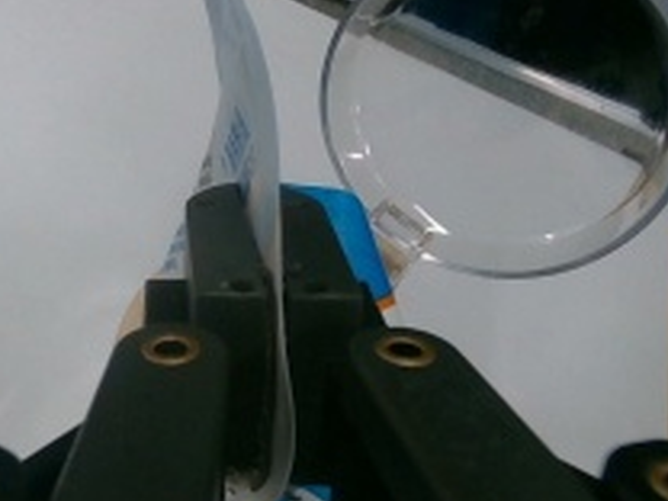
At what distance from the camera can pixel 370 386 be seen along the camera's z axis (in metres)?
0.07

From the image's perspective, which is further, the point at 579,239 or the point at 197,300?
the point at 579,239

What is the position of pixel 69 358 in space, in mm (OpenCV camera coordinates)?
(-98, 40, 246)

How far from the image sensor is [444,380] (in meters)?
0.07

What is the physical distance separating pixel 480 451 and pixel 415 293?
26.0 centimetres

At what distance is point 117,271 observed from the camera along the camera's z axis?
273mm

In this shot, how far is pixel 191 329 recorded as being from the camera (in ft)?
0.26

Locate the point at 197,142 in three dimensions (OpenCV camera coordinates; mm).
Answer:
(-65, -51, 326)

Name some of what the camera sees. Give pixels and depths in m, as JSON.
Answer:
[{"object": "cup", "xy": [515, 101], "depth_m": 0.175}]

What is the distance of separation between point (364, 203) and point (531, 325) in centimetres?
17.8

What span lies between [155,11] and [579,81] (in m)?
0.27

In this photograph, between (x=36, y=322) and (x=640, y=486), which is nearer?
(x=640, y=486)

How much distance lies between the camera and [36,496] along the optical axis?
0.196 feet

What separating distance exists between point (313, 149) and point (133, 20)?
119mm

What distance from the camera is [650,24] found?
14.8 centimetres

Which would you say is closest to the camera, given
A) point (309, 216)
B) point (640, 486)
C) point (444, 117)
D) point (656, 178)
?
point (640, 486)

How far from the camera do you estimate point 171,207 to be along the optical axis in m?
0.30

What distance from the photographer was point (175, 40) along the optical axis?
1.182 ft
